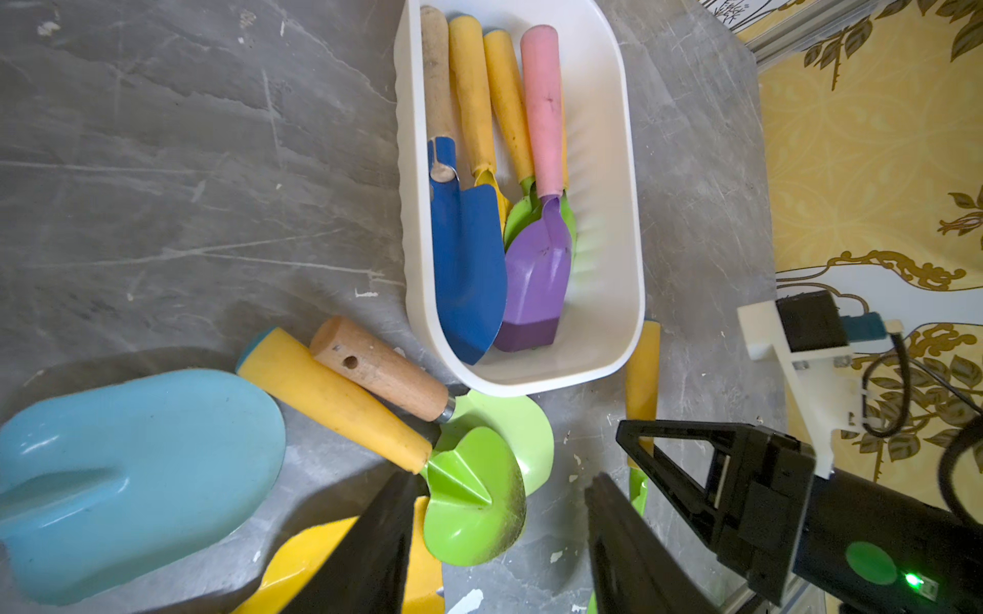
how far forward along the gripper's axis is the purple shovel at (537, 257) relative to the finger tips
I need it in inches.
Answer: ~5.8 inches
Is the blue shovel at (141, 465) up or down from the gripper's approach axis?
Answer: down
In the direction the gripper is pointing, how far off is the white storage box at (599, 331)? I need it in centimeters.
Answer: ~15.3 centimeters
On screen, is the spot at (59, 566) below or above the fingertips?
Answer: below
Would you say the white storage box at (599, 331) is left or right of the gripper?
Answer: right
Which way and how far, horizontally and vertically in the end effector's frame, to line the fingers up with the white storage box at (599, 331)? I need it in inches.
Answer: right 3.1 inches; down 1.8 inches
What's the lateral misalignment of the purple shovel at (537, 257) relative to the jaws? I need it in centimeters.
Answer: right 2.9 centimeters
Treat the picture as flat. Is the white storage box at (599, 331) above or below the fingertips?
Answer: above
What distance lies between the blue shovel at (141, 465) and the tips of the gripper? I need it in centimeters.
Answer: ~16.0 centimeters
